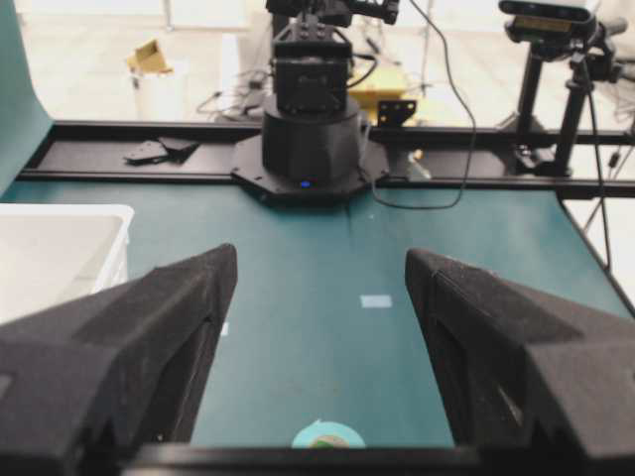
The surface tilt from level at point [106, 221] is 88 deg.
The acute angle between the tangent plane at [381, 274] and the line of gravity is 90 deg.
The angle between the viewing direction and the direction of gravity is 58 deg.
